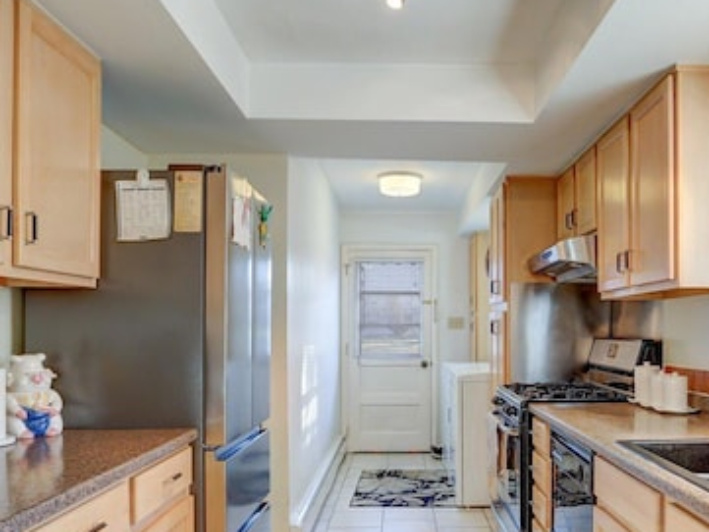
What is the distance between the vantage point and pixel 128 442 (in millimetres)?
1857

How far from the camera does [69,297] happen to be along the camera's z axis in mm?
2167

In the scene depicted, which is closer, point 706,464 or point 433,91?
point 706,464

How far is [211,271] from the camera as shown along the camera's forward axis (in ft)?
7.06

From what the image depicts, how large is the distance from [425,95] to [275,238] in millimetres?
1147

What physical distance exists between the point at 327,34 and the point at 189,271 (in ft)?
3.58

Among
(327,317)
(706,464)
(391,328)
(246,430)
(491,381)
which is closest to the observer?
(706,464)

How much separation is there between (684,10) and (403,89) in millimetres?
1207

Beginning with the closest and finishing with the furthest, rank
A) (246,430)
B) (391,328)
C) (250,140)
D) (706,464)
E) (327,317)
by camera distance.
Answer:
(706,464) < (246,430) < (250,140) < (327,317) < (391,328)

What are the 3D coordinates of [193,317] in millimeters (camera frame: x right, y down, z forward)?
(-550, 185, 2125)

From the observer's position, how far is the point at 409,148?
9.92ft

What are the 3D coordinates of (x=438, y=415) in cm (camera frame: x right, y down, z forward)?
(86, 151, 578)

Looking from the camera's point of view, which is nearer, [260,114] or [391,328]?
[260,114]

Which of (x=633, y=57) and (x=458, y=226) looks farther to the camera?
(x=458, y=226)

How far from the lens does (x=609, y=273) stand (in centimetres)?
256

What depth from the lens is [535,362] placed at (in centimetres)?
342

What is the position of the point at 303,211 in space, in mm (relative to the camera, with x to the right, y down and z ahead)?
(-295, -326, 3724)

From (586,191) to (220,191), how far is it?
6.02 ft

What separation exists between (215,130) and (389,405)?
12.1 ft

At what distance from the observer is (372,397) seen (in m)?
5.84

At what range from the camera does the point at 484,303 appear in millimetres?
5363

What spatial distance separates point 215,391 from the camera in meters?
2.10

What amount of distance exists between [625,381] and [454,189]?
251cm
